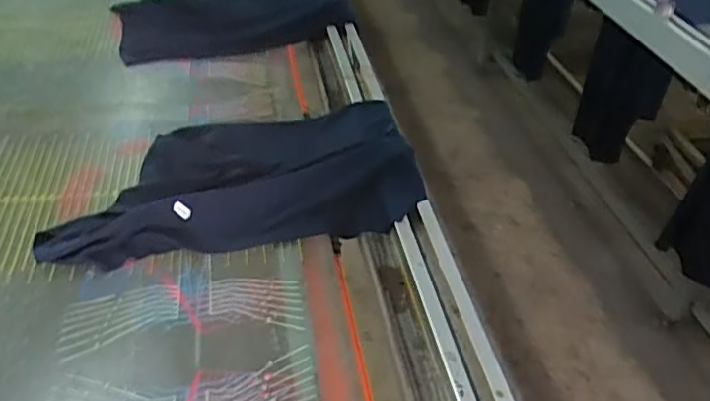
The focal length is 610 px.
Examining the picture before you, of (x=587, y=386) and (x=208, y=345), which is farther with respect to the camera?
(x=587, y=386)

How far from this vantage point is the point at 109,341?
1.943 ft

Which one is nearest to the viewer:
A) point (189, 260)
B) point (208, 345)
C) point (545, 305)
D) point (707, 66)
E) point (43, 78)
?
point (208, 345)

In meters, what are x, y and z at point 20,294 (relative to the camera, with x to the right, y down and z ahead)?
(-0.331, 0.093, 0.621)

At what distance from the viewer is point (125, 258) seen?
665mm

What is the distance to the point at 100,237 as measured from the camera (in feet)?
2.19

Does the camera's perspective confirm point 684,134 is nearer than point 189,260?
No

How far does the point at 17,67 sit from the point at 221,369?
694 millimetres

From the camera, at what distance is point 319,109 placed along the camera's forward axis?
38.35 inches

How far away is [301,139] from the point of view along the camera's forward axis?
0.84 metres

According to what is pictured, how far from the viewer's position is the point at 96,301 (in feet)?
2.04

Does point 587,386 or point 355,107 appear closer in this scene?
point 355,107

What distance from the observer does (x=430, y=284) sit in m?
0.64

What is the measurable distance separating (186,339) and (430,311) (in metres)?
0.24

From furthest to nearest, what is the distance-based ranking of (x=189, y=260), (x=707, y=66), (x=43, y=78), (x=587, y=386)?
(x=587, y=386) > (x=707, y=66) > (x=43, y=78) > (x=189, y=260)

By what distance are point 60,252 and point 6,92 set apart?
39.3 centimetres

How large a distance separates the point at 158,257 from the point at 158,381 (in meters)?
0.15

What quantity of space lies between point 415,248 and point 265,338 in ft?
0.60

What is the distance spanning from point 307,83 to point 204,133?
26.9 centimetres

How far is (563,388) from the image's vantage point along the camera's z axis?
1.44 metres

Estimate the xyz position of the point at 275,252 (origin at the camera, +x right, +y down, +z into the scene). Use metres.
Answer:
(-0.088, 0.058, 0.688)

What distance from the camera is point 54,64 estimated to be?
99.4cm

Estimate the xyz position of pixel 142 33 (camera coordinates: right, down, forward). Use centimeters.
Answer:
(-39.8, -31.4, 116.8)
